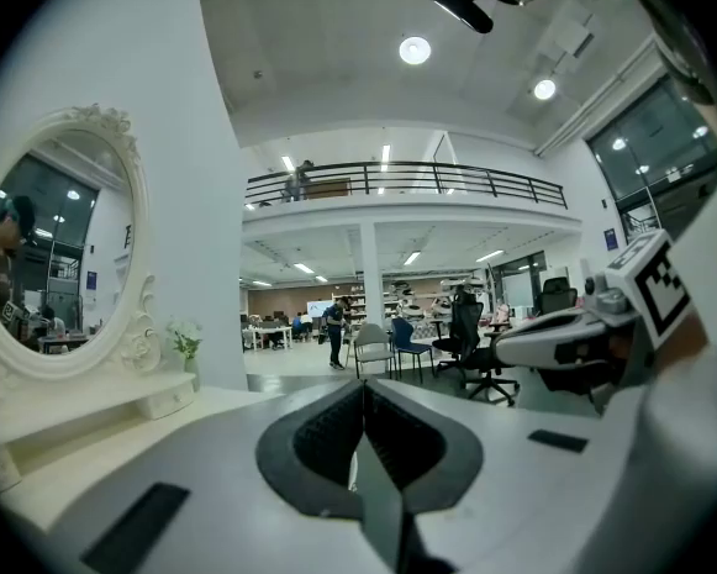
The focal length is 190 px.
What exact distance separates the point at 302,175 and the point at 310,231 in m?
1.230

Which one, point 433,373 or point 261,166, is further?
point 261,166

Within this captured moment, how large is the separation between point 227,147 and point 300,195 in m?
2.422

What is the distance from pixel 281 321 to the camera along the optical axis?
16.714 feet

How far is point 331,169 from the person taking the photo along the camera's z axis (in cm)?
329.6

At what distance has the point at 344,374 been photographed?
301.6 centimetres

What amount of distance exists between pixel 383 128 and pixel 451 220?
8.953 ft

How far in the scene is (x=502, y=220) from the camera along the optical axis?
2951 millimetres

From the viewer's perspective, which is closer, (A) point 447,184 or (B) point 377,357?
(B) point 377,357

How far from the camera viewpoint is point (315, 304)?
5.146 meters

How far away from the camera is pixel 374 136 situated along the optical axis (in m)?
3.640

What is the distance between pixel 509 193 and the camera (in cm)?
304.8

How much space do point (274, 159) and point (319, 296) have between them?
3.968 meters

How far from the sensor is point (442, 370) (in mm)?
2477

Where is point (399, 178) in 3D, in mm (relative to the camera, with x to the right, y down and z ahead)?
(783, -2099, 3234)

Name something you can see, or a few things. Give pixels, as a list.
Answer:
- mirror (49,253)

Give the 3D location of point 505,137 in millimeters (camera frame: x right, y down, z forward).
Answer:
(3490, -3560, 2973)

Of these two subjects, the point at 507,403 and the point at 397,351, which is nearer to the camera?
the point at 507,403
